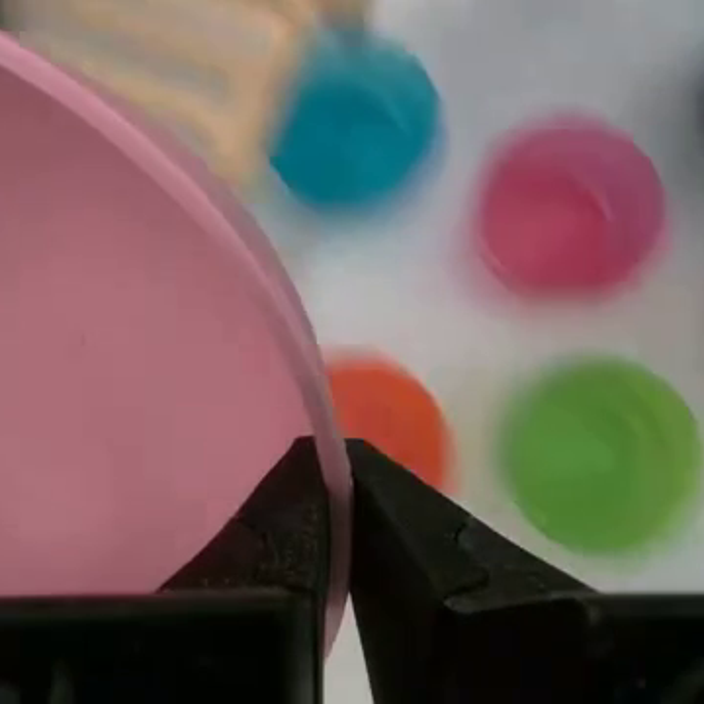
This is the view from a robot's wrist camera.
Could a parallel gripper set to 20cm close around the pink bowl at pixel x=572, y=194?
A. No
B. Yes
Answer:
B.
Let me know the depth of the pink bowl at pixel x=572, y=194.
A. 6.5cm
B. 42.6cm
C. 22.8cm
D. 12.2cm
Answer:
B.
